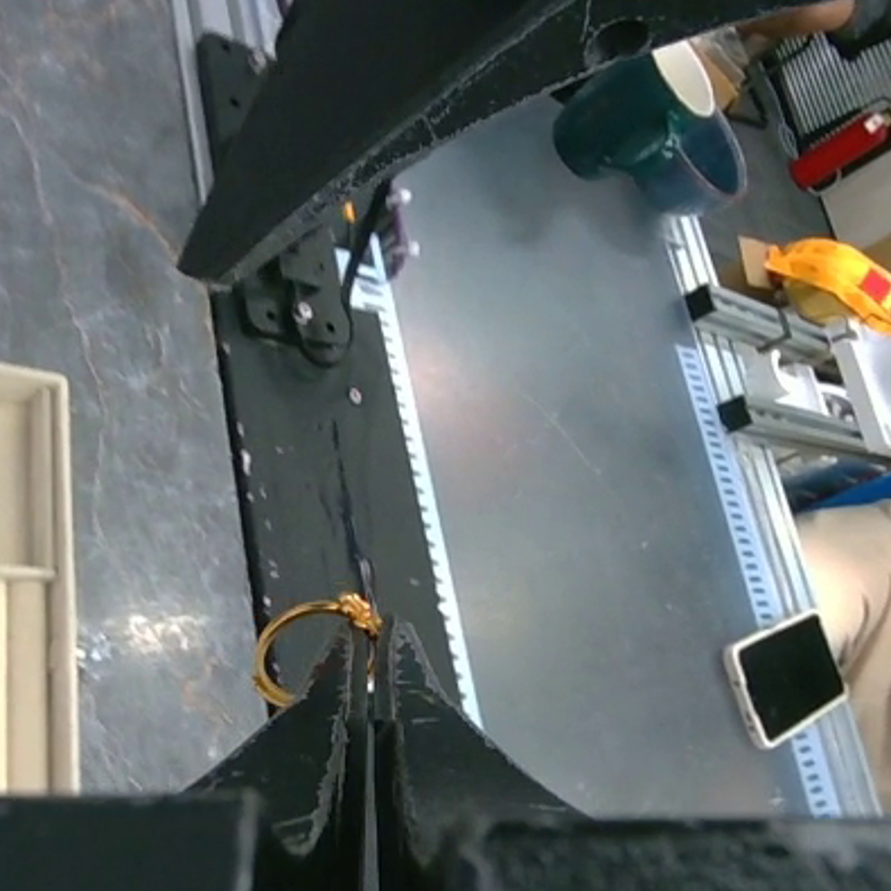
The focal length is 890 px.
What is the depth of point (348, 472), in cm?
48.5
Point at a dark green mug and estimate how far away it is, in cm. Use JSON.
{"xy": [630, 113], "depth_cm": 69.5}
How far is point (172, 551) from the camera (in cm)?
40.6
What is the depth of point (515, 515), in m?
0.566
